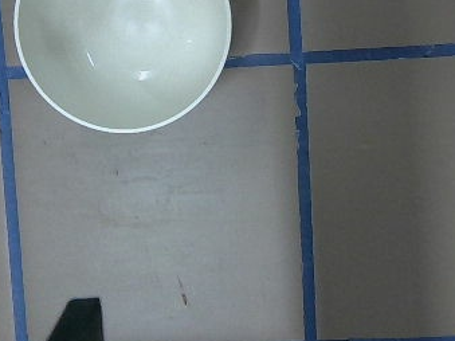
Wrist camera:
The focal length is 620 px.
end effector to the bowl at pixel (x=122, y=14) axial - 34.1 centimetres
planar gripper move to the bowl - Left by 10.9 centimetres / up by 7.5 centimetres
